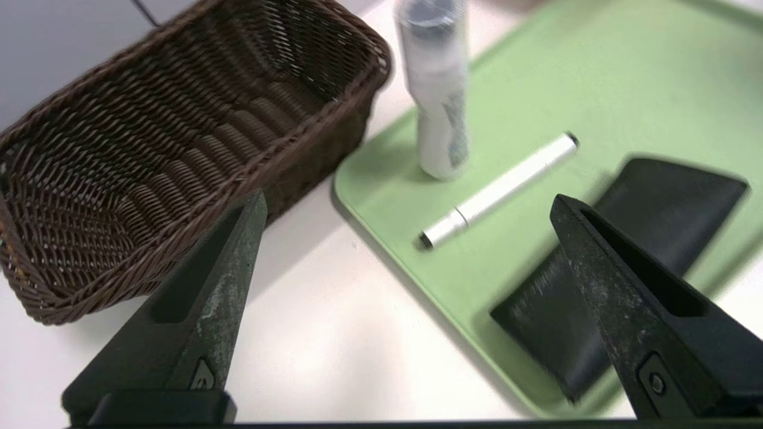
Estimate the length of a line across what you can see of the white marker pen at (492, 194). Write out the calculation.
Real size ~ 15.0 cm
Opposite edges: (423, 244), (574, 137)
Size in pixels = sqrt((574 - 423)**2 + (244 - 137)**2) = 185 px
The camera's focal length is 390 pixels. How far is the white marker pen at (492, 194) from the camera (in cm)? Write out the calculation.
Depth = focal length * real size / size in pixels = 390 * 15.0 / 185 = 31.6 cm
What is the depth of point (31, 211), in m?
0.288
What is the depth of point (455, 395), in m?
0.256
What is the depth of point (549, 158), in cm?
30.4
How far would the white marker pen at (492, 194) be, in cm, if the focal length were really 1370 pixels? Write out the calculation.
Depth = focal length * real size / size in pixels = 1370 * 15.0 / 185 = 111.1 cm
